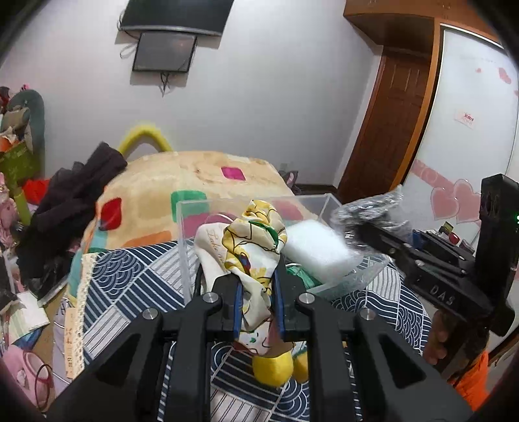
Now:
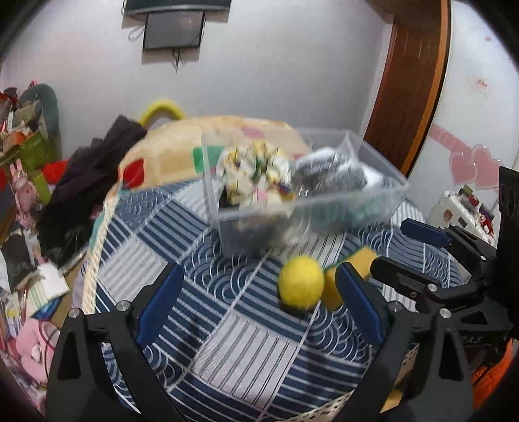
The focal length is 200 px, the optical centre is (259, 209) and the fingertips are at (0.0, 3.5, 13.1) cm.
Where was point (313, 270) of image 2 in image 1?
[284, 362]
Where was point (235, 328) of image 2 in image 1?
[214, 398]
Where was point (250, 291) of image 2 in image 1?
[226, 368]
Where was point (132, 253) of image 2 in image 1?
[113, 323]
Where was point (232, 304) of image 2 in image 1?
[210, 378]
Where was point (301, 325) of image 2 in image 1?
[273, 395]
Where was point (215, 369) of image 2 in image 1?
out of view
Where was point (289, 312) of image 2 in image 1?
[262, 387]
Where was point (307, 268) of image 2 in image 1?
[278, 363]
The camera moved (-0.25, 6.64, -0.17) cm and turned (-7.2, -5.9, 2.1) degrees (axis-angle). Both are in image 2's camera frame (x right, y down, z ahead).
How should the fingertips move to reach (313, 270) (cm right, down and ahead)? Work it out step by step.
Same point in image 1: (284, 362)
Lens distortion: too large to triangulate
Depth by eye ≈ 15.9 cm
Right of the camera ≈ 4.5 cm
Down from the camera ≈ 5.1 cm
Offset = (right, down, depth) - fingertips = (4.5, 5.1, 15.9) - (0.0, 3.5, 13.1) = (4.5, 1.6, 2.8) cm
Would the fingertips close on that exact spot? no
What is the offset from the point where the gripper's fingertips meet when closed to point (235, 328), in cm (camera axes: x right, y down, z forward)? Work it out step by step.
Same point in image 1: (214, 398)
Lens distortion: too large to triangulate
Depth by eye ≈ 15.5 cm
Right of the camera ≈ -2.2 cm
Down from the camera ≈ 10.6 cm
Offset = (right, down, depth) - fingertips = (-2.2, 10.6, 15.5) - (0.0, 3.5, 13.1) = (-2.2, 7.1, 2.4) cm
Would the fingertips close on that exact spot? no
